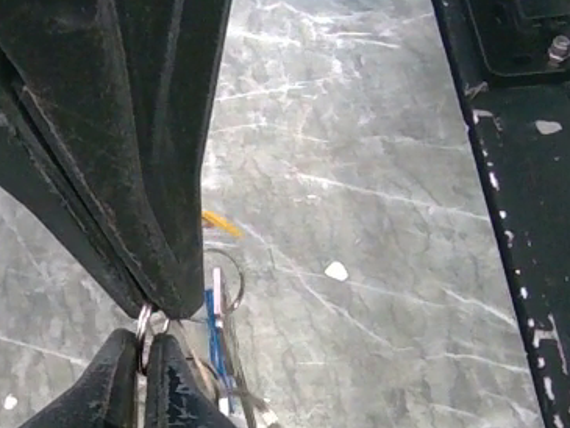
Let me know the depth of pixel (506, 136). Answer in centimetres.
35.5 centimetres
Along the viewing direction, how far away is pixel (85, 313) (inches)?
12.1 inches
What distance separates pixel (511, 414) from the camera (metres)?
0.280 metres
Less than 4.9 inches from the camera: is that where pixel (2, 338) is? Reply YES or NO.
NO
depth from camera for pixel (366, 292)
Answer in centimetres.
31.1 centimetres
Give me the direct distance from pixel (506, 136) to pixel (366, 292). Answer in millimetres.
111 millimetres
